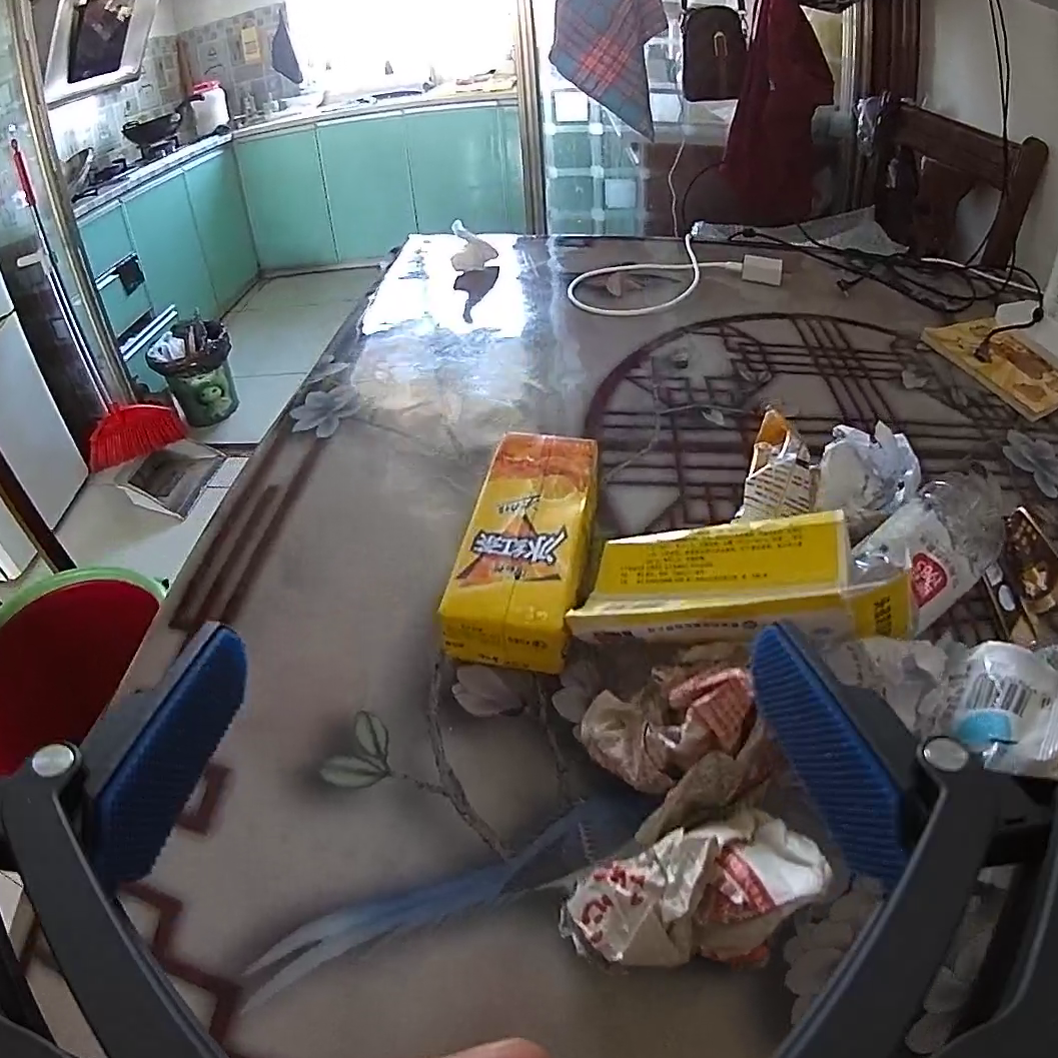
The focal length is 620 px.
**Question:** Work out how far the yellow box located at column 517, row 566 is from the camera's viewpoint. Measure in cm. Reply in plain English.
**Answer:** About 27.8 cm.

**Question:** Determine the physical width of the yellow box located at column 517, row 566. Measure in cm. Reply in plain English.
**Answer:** 5.8 cm or so.

